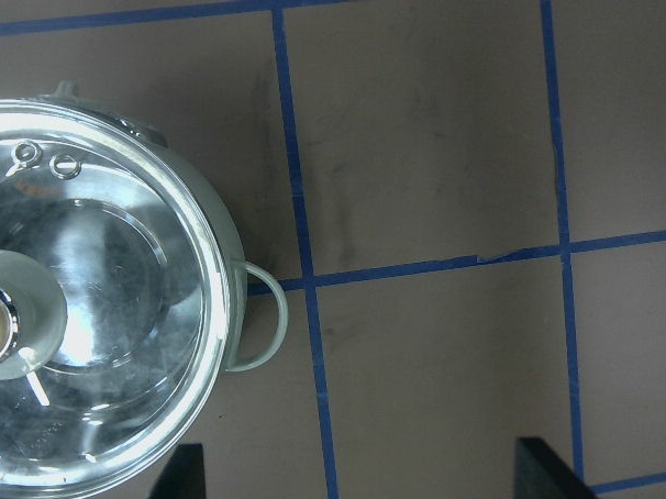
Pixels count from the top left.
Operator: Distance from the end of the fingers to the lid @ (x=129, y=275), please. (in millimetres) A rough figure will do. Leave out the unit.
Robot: 245
